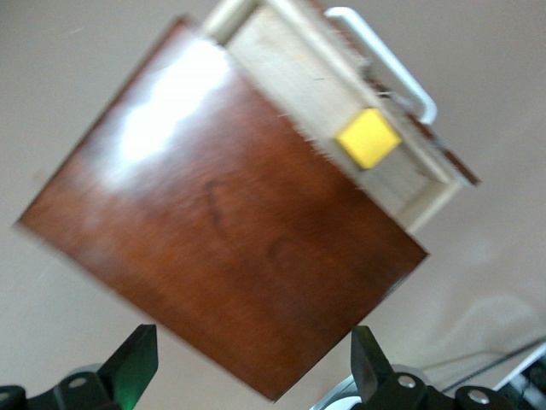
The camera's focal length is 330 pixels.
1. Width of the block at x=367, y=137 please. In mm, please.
roughly 55 millimeters
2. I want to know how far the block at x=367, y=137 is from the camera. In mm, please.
roughly 385 millimeters
